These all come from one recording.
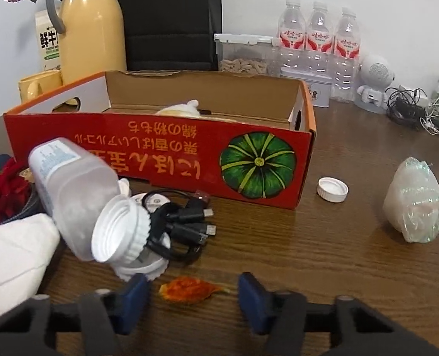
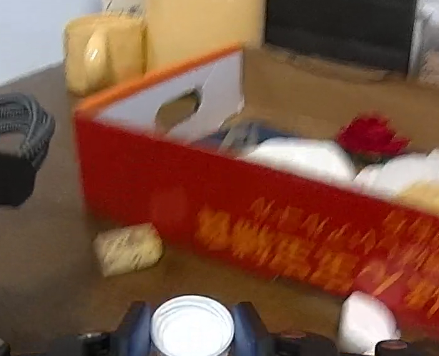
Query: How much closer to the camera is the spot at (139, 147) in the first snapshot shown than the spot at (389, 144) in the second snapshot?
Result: 11.5 cm
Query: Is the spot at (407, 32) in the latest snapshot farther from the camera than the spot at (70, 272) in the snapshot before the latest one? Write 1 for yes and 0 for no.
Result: 1
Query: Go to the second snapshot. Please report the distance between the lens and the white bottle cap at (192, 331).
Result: 12.3 cm
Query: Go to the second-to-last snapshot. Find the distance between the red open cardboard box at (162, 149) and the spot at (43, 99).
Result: 21.8 cm
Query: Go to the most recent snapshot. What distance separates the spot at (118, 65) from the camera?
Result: 50.2 cm
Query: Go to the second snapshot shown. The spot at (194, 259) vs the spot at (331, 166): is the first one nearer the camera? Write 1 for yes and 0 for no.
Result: 1
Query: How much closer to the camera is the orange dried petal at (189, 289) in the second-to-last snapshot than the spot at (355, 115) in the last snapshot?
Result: 25.6 cm
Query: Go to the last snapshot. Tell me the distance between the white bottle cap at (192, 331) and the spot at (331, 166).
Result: 19.3 cm
